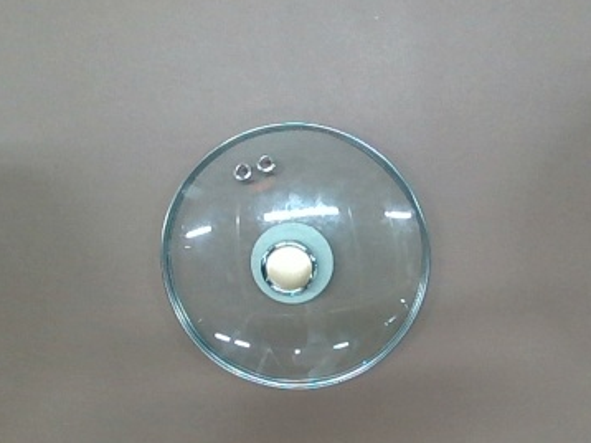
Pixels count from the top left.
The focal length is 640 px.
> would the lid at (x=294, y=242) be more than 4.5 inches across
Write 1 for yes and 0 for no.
1
